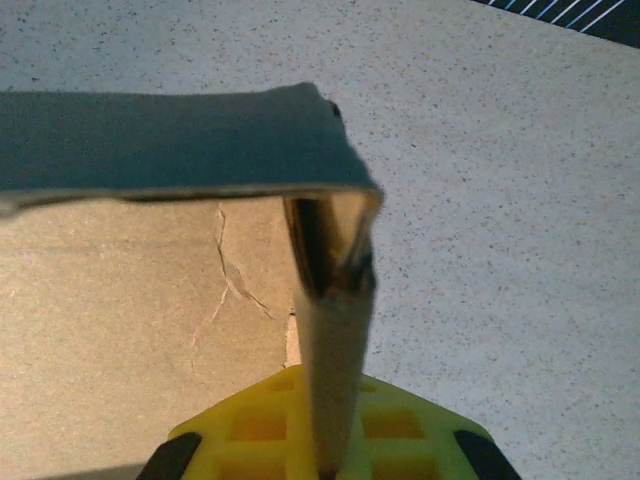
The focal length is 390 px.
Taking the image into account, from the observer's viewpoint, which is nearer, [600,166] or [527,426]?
[527,426]

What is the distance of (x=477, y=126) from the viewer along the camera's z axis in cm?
37.2

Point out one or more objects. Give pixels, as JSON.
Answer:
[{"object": "creased panel", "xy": [120, 331]}]

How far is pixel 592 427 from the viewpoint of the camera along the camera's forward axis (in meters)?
0.367

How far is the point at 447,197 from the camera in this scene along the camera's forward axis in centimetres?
35.8

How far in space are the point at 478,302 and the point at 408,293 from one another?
0.227 ft

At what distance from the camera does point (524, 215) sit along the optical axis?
1.228ft

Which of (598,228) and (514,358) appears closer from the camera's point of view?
(514,358)

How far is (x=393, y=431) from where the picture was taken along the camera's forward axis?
72mm

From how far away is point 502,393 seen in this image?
0.350m

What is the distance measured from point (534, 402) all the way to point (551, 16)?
383mm

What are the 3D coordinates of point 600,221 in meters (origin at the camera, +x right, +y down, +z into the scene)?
(0.284, -0.023, 0.394)

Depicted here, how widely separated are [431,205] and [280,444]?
0.318 m

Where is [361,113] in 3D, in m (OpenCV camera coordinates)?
(0.036, -0.116, 0.347)

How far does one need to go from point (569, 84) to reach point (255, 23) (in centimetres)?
32.3

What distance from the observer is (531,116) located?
1.272ft

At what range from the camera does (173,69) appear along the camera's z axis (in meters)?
0.315

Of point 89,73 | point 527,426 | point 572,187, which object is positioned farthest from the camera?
point 572,187
